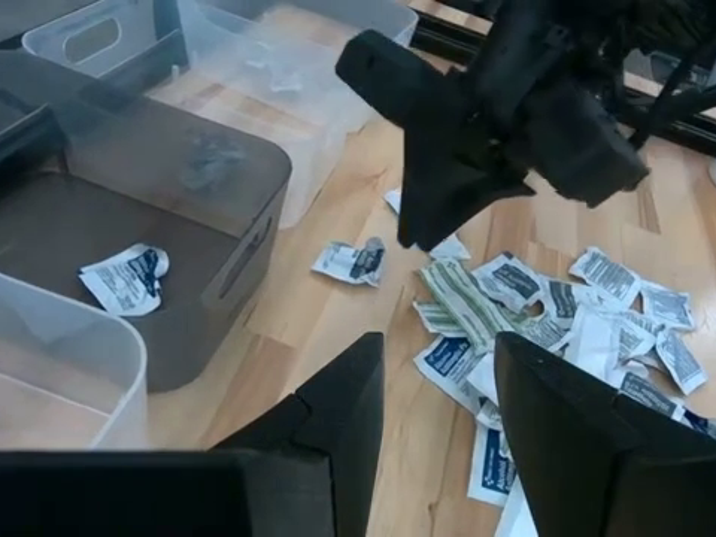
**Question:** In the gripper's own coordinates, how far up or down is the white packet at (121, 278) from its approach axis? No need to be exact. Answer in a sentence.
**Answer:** The gripper should go 4 cm down.

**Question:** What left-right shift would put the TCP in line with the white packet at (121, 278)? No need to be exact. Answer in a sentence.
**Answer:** That's 17 cm to the left.

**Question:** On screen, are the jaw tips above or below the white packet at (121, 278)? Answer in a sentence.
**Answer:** The jaw tips appear below the white packet at (121, 278) in the picture.

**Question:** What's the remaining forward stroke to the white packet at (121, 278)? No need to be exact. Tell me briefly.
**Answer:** Close to 16 cm.

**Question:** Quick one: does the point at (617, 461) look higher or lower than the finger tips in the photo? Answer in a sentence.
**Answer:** The point at (617, 461) is lower in the photo.

